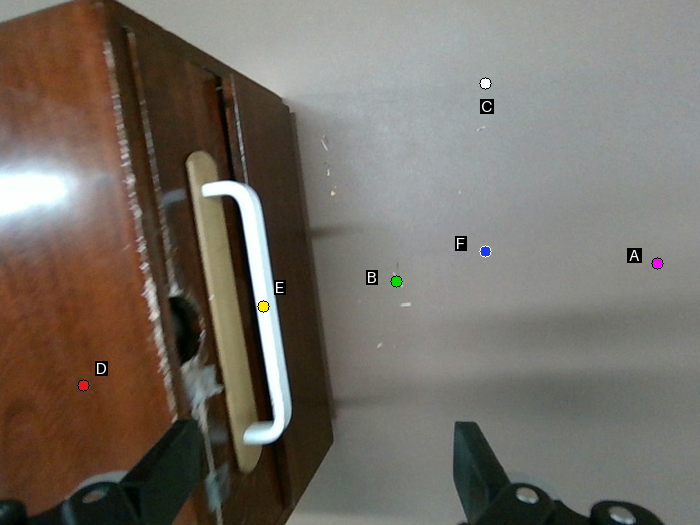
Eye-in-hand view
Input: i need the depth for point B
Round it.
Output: 0.40 m
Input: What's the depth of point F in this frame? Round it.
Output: 0.38 m
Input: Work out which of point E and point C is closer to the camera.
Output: Point E
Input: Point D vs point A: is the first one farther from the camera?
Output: No
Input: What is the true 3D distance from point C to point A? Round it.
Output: 0.20 m
